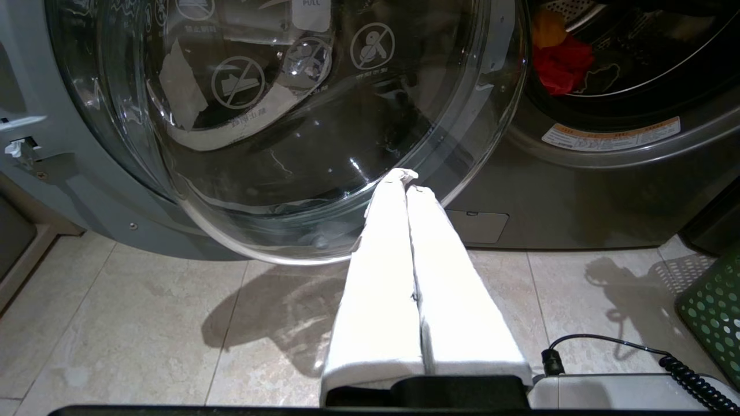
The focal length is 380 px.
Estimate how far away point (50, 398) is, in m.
0.690
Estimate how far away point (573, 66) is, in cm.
74.1
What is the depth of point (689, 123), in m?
0.650
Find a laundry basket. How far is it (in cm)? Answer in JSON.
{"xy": [707, 305], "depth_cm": 72.0}
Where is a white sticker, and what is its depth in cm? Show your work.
Position in the image: (566, 137)
Endpoints: (542, 140), (679, 132)
Size in pixels = sqrt((679 - 542)^2 + (140 - 132)^2) = 137 px
Real size: about 23.4 cm
Distance = focal length * real size / size in pixels = 380 * 23.4 / 137 = 64.9 cm
